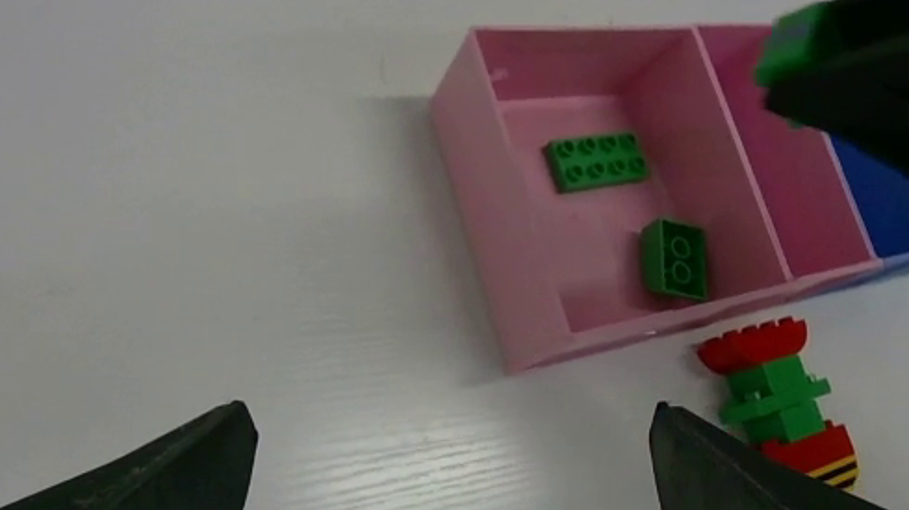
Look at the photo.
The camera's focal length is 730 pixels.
How wide is the green square plastic brick at (605, 160), so I know how far to open the claw?
[A] 68 mm [B] 32 mm
[B] 32 mm
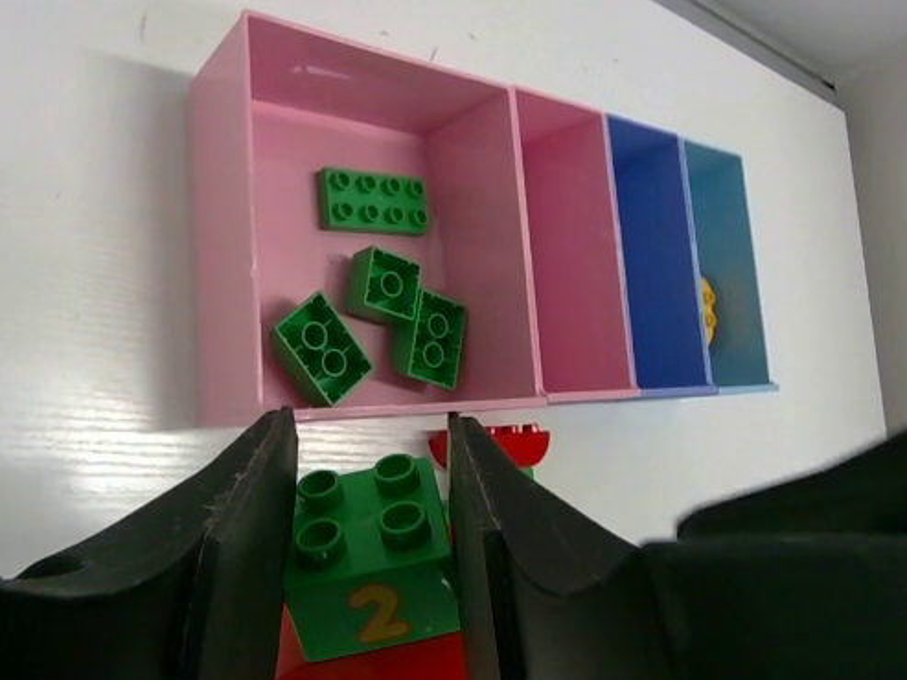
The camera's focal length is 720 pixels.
How wide is the small green brick at (321, 357), so I know how far to open the claw?
[A] 18 mm [B] 36 mm
[B] 36 mm
